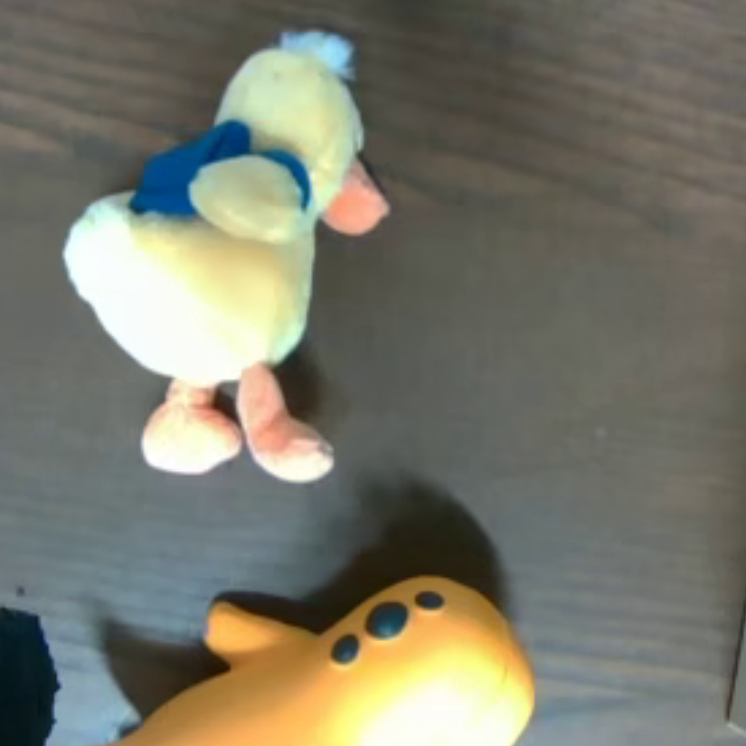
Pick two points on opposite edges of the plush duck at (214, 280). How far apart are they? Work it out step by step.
True span ≈ 14.3 cm
Edges: (173, 469), (265, 50)
Span in the image = √((265 - 173)² + (469 - 50)²) = 429 px
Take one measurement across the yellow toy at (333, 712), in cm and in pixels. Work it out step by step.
True span ≈ 12.3 cm
Edges: (125, 738), (532, 688)
Span in the image = √((532 - 125)² + (738 - 688)²) = 410 px
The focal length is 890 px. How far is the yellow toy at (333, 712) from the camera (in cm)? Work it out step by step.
Depth = focal length × true span / span in the image = 890 × 12.3 / 410 = 26.7 cm
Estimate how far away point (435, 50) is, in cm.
34.7
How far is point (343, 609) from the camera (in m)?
0.319
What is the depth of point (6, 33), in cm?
32.0
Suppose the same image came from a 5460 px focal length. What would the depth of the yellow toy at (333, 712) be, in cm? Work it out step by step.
Depth = focal length × true span / span in the image = 5460 × 12.3 / 410 = 163.8 cm
